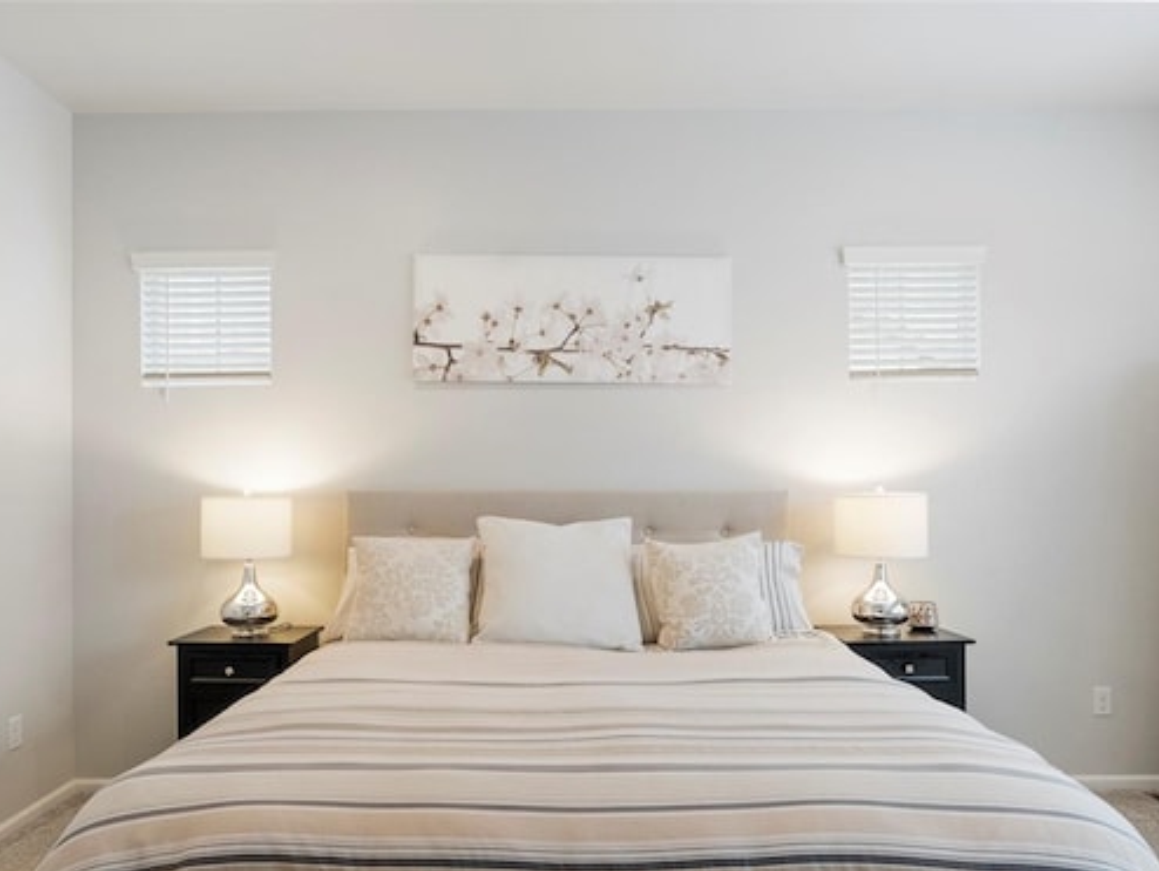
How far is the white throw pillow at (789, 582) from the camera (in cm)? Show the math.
Edges: (778, 540), (792, 635)
Physical size ≈ 36.5 cm
Size in pixels = √((792 - 778)² + (635 - 540)²) = 96 px
Focal length ≈ 810 px
Distance = focal length · physical size / size in pixels = 810 · 36.5 / 96 = 308.0 cm
